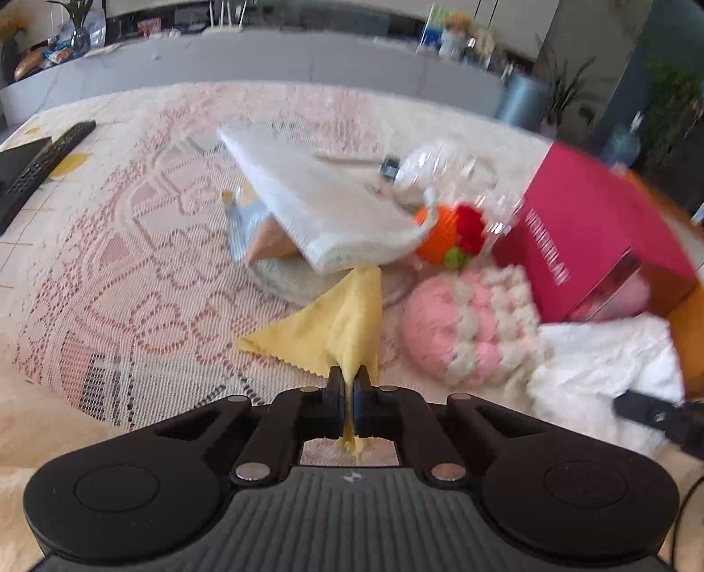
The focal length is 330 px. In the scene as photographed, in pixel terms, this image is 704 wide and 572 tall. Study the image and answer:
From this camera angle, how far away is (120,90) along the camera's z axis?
1212 mm

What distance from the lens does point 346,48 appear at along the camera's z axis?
126.7 centimetres

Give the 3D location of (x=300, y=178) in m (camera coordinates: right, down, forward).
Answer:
(-0.030, -0.063, 0.187)

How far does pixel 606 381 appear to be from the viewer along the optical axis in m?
0.147

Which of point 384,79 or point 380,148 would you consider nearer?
point 380,148

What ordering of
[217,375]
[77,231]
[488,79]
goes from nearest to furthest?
[217,375] → [77,231] → [488,79]

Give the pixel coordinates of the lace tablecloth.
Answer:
(127,282)

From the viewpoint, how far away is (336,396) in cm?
10.5

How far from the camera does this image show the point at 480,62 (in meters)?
1.405

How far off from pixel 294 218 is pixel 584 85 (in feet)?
8.102

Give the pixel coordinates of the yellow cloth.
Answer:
[337,323]

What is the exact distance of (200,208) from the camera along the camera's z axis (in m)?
0.243

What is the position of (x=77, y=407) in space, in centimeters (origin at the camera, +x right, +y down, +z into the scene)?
(-15.8, 6.8, 13.2)

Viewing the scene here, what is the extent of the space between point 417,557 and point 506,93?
1860 mm

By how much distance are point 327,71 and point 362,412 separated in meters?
1.659

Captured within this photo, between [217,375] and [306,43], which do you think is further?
[306,43]

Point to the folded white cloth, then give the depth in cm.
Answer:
(323,211), 17.0 cm

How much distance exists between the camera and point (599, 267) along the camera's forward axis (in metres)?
0.153

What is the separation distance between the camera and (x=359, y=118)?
1.280ft

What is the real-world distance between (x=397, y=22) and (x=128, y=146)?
67.59 inches
